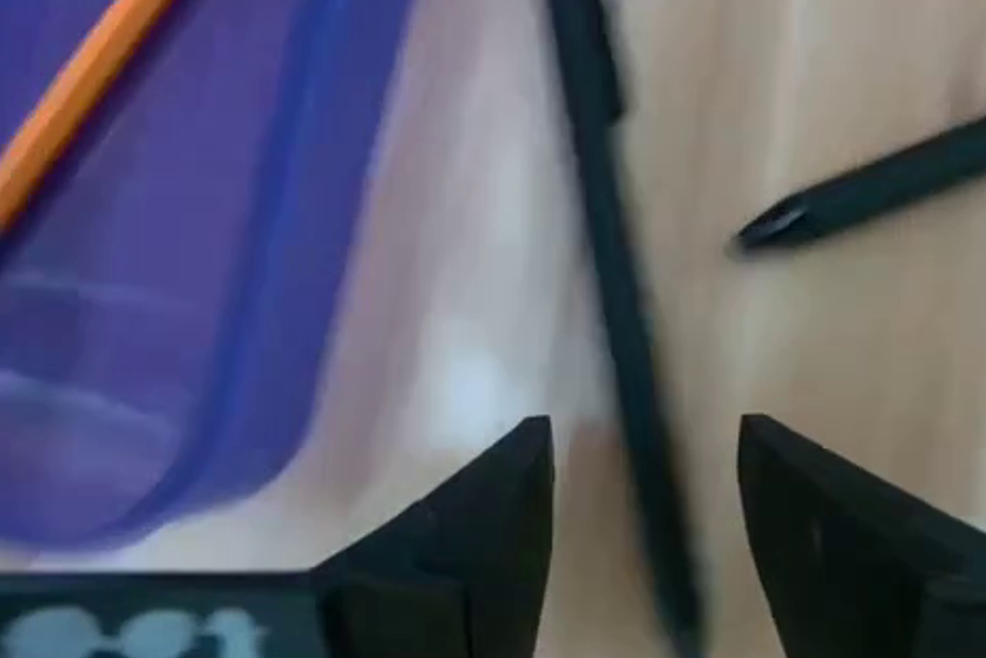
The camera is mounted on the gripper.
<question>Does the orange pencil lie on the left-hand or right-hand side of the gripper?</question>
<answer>Left.</answer>
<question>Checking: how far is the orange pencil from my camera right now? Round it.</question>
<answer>Approximately 14 centimeters.</answer>
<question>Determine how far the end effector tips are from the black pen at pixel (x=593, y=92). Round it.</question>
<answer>Approximately 7 centimeters.</answer>
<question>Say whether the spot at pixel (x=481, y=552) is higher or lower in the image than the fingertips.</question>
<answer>Lower.</answer>
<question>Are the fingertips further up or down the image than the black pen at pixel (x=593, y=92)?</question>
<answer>Down.</answer>
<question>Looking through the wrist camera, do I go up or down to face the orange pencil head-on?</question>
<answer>Up.</answer>
